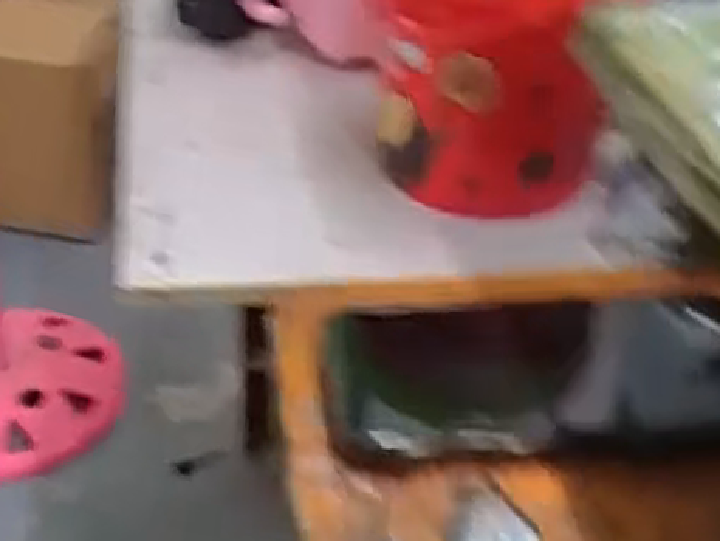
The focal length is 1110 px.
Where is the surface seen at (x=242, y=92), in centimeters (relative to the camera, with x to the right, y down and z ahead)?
(-6.7, -10.2, 62.9)

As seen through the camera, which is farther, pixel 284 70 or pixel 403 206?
pixel 284 70

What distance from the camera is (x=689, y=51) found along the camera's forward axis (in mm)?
344

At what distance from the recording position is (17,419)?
1.38m

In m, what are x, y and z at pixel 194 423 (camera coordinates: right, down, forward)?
(-0.207, 0.191, 1.379)

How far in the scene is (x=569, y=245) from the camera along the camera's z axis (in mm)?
525

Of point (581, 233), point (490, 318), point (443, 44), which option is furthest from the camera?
point (490, 318)

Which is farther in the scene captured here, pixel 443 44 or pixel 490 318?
pixel 490 318

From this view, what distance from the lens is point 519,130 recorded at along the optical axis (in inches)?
19.71

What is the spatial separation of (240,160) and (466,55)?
161 mm

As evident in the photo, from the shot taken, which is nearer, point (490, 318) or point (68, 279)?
point (490, 318)

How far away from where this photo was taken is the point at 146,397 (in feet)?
4.99

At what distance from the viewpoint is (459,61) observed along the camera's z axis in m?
0.48

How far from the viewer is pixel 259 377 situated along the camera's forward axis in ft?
4.39

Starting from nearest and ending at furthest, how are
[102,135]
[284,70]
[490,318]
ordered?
[490,318]
[284,70]
[102,135]

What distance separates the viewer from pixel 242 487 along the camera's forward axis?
135.5 centimetres

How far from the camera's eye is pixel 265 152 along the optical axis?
584 millimetres

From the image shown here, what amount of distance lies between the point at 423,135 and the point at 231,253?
0.499 ft

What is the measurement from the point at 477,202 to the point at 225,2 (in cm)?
23.0

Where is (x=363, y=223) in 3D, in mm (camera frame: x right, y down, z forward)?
(1, -23, 557)

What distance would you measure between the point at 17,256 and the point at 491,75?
4.494 ft

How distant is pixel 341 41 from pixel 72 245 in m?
1.16
